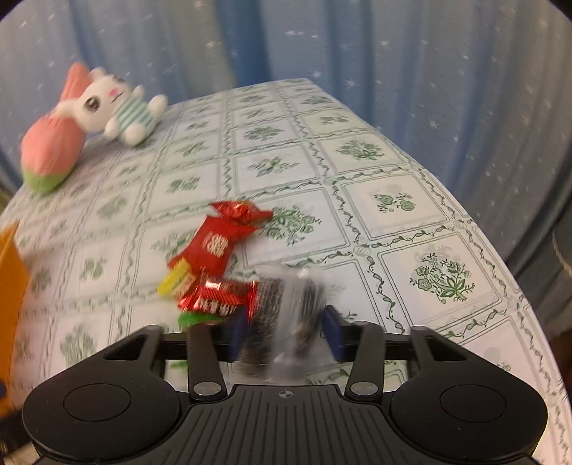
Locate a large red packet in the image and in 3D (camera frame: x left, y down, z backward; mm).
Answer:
[215,247], at (52, 0, -193)

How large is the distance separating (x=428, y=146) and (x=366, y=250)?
0.630 metres

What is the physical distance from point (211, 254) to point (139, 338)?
115 millimetres

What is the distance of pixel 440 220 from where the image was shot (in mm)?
211

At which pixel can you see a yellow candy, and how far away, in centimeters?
[175, 281], 18.2 centimeters

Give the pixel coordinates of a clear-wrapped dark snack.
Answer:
[286, 304]

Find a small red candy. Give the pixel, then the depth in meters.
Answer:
[218, 297], 0.165 meters

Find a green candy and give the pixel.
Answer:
(195,318)

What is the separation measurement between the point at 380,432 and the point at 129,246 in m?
0.258

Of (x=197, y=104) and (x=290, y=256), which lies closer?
(x=290, y=256)

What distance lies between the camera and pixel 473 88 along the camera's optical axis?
1.512 feet

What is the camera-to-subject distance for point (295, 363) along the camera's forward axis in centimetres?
12.7

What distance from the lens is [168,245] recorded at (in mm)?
226

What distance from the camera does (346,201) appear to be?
0.237 metres

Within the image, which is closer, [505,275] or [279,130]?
[505,275]

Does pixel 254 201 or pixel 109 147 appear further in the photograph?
pixel 109 147

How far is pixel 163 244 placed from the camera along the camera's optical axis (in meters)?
0.227

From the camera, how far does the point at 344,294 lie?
179 millimetres

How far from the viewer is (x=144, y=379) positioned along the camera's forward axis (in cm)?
5.5

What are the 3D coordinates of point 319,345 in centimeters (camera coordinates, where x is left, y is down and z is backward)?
(-2.0, 5.8, -15.2)

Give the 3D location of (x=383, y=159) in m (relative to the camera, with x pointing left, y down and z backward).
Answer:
(-0.109, -0.098, -0.273)

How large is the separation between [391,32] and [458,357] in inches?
27.14
